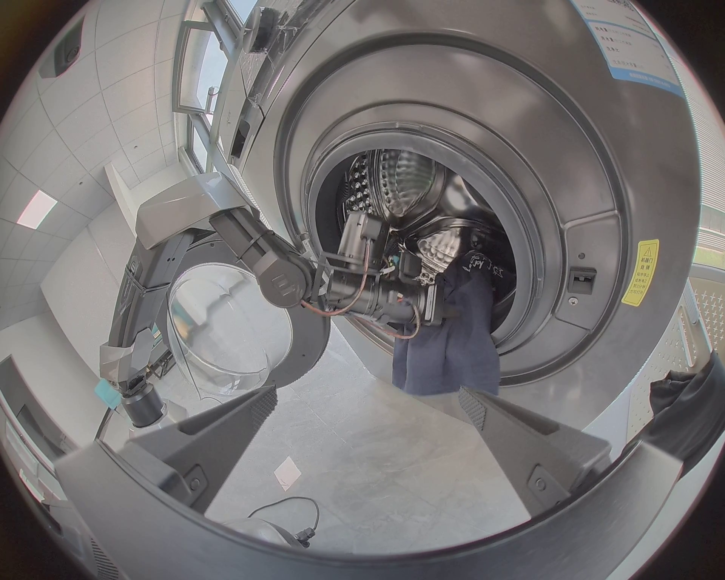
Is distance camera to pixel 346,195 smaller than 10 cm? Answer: No.
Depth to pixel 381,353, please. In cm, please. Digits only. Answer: 45.1
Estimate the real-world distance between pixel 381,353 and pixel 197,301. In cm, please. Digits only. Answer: 42.4
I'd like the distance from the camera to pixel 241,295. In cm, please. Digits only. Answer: 34.2
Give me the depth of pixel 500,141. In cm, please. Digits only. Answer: 9.2
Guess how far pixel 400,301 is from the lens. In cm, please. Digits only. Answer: 22.4
